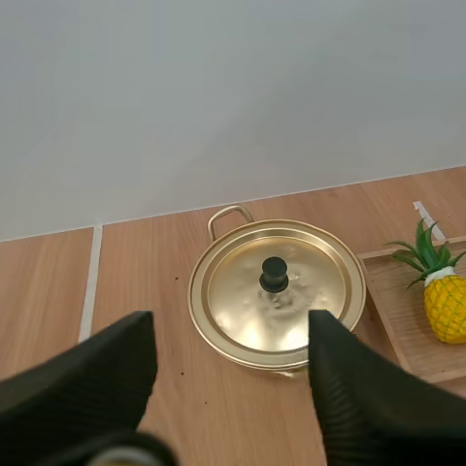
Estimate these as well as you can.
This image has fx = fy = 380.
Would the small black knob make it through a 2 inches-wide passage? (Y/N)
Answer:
Y.
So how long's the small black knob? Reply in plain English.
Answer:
I make the small black knob about 1.4 inches.
